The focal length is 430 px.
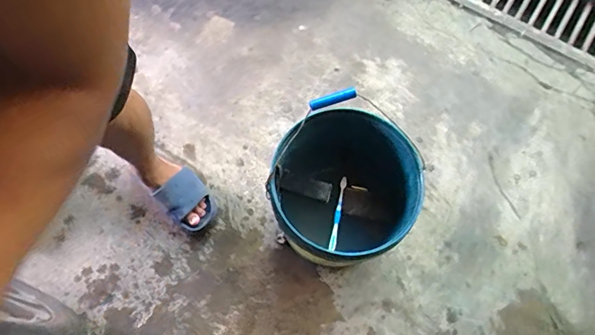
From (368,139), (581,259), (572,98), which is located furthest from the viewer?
(572,98)

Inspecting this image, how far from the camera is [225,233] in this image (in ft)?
3.78

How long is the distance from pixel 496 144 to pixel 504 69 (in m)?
0.31

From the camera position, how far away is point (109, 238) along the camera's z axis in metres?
1.14

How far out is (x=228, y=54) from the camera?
4.536 feet

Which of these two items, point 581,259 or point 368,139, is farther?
point 581,259

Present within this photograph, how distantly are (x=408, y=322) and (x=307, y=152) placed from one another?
0.52m

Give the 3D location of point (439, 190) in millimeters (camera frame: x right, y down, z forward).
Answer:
(399, 66, 1215)

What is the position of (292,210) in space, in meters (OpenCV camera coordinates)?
(-0.011, 0.099, 0.990)

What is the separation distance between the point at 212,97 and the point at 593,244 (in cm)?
120.3

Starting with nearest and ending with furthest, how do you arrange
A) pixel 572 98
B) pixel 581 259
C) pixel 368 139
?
pixel 368 139 → pixel 581 259 → pixel 572 98

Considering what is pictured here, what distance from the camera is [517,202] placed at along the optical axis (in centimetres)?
124.1

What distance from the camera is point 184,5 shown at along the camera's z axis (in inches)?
60.42

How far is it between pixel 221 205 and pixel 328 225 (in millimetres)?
336

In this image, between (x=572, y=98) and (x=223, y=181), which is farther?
(x=572, y=98)

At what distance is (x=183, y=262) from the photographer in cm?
112.4

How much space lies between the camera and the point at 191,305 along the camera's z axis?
107.9cm

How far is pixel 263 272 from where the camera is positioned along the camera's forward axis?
1.12 metres

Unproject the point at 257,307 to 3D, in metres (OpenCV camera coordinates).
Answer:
(-0.100, 0.349, 1.086)

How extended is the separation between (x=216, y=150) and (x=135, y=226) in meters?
0.30

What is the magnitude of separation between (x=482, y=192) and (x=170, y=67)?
3.435ft

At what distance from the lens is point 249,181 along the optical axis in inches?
47.71
